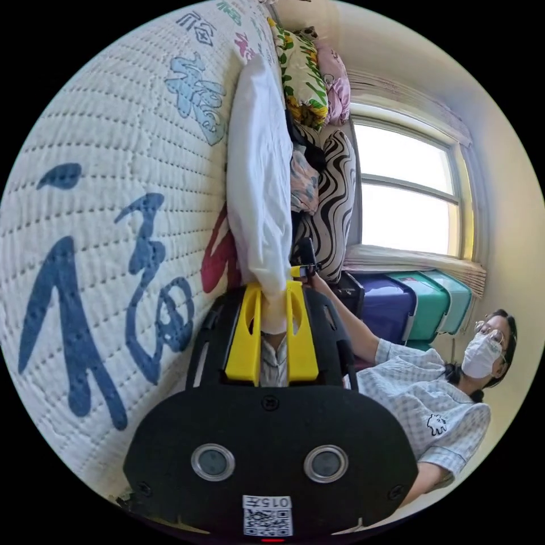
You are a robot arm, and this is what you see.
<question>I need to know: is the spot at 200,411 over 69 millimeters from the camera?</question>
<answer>Nope</answer>
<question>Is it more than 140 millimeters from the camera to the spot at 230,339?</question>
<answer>Nope</answer>
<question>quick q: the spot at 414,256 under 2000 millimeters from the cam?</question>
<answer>Yep</answer>
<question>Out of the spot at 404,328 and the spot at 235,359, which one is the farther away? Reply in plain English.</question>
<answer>Comparing the spot at 404,328 with the spot at 235,359, the object at greater depth is the spot at 404,328.</answer>
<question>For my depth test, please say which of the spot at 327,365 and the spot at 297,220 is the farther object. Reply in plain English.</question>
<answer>In terms of distance to the camera, between the spot at 327,365 and the spot at 297,220 the larger belongs to the spot at 297,220.</answer>
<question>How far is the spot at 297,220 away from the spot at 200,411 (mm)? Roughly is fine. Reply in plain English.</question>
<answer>Measured point to point, the spot at 297,220 and the spot at 200,411 are 814 millimeters apart.</answer>
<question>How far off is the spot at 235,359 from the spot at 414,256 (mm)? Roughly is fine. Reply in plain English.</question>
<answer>The distance separating the spot at 414,256 and the spot at 235,359 is roughly 1603 millimeters.</answer>
